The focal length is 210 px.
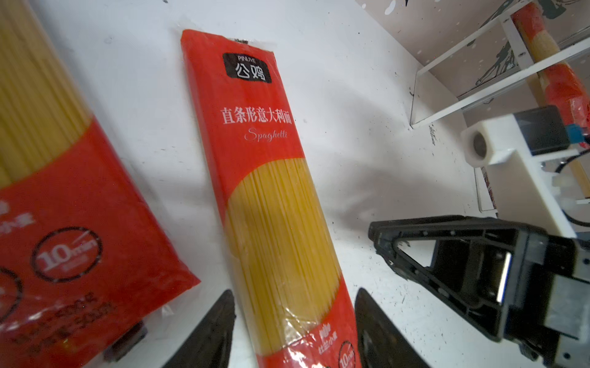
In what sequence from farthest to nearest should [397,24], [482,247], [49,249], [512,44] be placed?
[397,24]
[512,44]
[482,247]
[49,249]

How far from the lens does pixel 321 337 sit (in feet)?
0.460

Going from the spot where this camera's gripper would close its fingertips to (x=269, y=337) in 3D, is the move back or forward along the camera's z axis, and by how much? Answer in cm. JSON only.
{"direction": "forward", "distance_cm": 3.5}

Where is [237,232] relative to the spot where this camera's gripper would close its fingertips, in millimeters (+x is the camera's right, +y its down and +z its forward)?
(-37, -18, 44)

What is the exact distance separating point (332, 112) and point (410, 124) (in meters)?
0.219

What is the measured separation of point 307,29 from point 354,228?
0.255 m

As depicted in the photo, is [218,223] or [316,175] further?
[316,175]

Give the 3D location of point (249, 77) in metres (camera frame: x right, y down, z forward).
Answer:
(-0.036, -0.076, 0.165)

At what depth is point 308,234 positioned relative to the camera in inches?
6.15

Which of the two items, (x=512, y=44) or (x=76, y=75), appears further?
(x=512, y=44)

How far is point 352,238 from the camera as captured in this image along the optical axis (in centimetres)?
22.3

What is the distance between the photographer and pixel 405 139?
0.367 metres

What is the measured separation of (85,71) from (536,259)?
0.286 metres

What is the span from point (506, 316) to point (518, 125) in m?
0.116

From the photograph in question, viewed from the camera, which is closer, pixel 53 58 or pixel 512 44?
pixel 53 58

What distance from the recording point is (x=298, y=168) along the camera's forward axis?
0.558ft

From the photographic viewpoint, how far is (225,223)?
14.3cm

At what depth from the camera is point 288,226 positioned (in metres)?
0.149

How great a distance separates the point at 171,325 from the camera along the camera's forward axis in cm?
12.0

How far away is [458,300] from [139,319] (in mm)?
181

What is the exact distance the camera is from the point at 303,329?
0.446 ft

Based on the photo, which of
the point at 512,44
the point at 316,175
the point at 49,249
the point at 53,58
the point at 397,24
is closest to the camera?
the point at 49,249

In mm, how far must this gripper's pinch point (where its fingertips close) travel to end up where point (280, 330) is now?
54

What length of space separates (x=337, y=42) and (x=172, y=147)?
0.297m

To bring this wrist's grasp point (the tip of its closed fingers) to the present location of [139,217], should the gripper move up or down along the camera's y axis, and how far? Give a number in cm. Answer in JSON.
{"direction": "up", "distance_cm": 3.2}

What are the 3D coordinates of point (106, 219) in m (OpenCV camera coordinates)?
(-0.089, 0.018, 0.099)

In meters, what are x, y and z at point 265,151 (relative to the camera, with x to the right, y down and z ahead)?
(-0.021, -0.020, 0.156)
